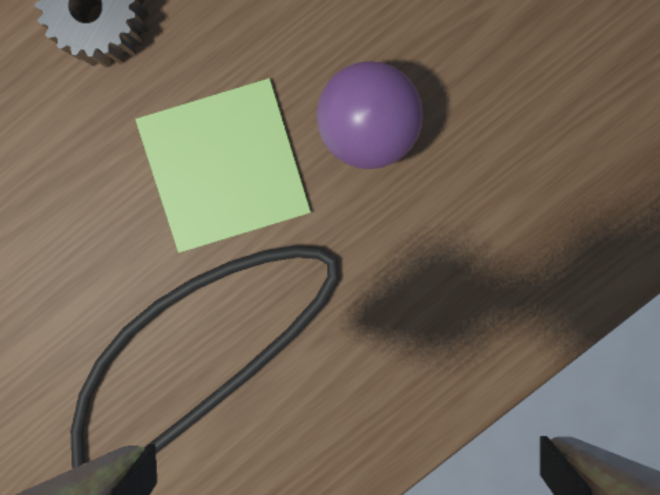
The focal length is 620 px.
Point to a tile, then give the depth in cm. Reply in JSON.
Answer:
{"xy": [223, 165], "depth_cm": 27.2}

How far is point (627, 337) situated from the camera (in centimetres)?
105.2

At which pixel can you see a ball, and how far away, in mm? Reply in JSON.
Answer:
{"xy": [369, 114], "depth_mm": 232}

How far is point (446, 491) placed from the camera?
1.07 meters

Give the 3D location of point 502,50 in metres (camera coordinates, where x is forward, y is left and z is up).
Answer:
(0.272, -0.076, 0.086)

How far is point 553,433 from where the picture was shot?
1.06 metres

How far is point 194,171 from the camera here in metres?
0.27

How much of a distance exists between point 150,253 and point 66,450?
3.83 inches

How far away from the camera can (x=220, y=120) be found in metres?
0.27

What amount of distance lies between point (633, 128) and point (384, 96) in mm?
122

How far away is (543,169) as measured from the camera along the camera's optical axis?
276 mm

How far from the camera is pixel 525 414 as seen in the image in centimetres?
106.1

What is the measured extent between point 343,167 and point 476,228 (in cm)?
6.6

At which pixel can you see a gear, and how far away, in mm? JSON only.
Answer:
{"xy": [98, 36], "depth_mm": 252}

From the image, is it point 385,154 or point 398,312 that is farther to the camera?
point 398,312

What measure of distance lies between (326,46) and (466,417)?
0.18 meters

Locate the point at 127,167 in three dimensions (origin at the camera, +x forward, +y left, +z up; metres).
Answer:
(0.275, 0.089, 0.035)

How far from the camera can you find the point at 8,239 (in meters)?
0.28
